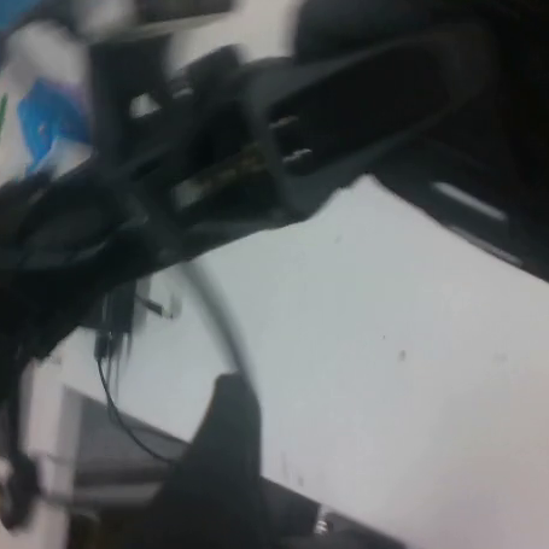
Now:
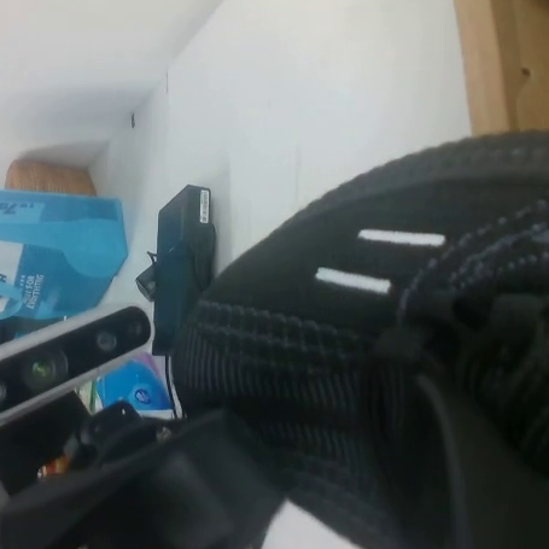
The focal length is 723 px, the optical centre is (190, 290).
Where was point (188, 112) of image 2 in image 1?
out of view
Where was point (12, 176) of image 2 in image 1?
out of view
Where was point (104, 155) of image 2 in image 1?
out of view
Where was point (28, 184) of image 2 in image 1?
out of view
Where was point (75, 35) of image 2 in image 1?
out of view
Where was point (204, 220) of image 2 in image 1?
out of view
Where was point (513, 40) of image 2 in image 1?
out of view
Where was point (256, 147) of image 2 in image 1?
out of view
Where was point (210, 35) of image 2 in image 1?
out of view
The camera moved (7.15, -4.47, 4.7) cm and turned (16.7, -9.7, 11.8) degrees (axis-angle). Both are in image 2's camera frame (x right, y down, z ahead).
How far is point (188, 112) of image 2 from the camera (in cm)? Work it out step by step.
Same point in image 1: out of view, so can't triangulate
Depth ≈ 95.7 cm
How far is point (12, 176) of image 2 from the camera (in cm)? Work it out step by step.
Same point in image 1: out of view, so can't triangulate
Depth ≈ 119.7 cm
